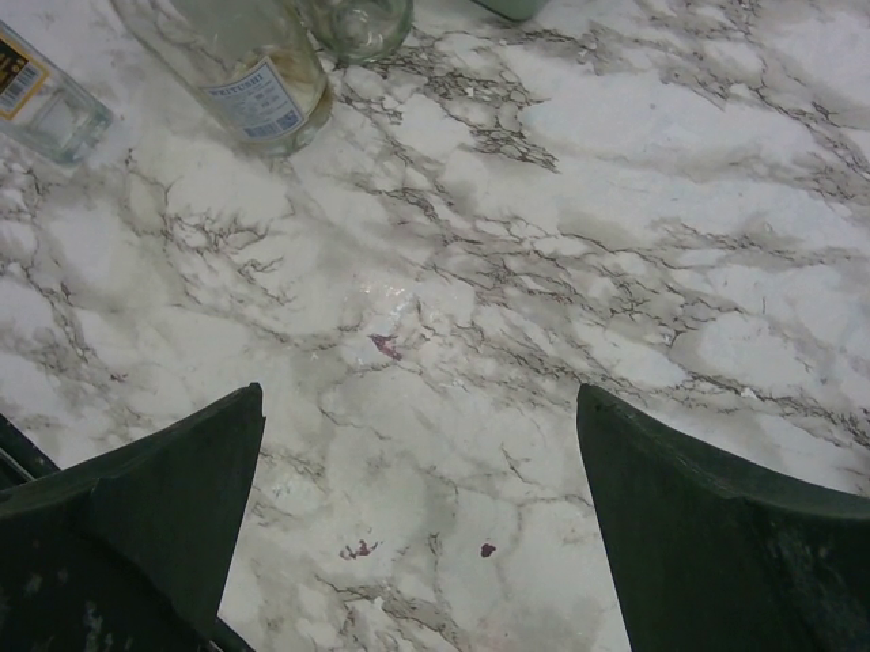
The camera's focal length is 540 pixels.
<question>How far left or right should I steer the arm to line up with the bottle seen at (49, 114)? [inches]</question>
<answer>Left 11.2 inches.</answer>
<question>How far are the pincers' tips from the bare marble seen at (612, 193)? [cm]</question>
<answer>27.2 centimetres.</answer>
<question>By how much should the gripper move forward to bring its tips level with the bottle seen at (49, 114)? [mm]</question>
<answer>297 millimetres.</answer>
